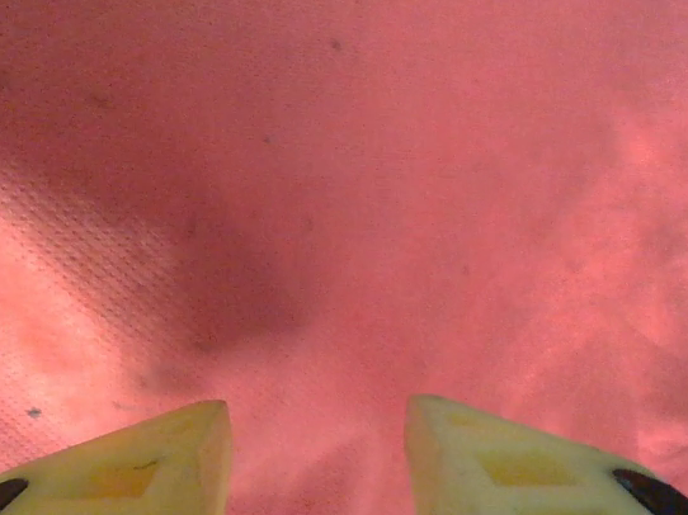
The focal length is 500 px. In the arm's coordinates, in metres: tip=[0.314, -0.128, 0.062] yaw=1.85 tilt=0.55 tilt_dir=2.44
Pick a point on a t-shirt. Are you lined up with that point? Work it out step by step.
T-shirt: pixel (317, 165)
Spot straight below the gripper: (239, 343)
Offset right in the picture ≈ 0.024 m
Offset up in the picture ≈ 0.047 m
Picture right, in the arm's axes = (cos(yaw), sin(yaw)) = (cos(1.85), sin(1.85)) = (-0.276, 0.961)
Picture up, in the arm's axes = (-sin(yaw), cos(yaw)) = (-0.961, -0.276)
Move = offset right × picture right + offset up × picture up = 0.024 × (-0.276, 0.961) + 0.047 × (-0.961, -0.276) = (-0.052, 0.010) m
Goal = tip + move = (0.314, -0.128) + (-0.052, 0.010) = (0.262, -0.118) m
Distance to move = √((-0.052)² + 0.010²) = 0.053 m
Lined up (within 0.02 m)? 0.053 ≥ 0.02, so no
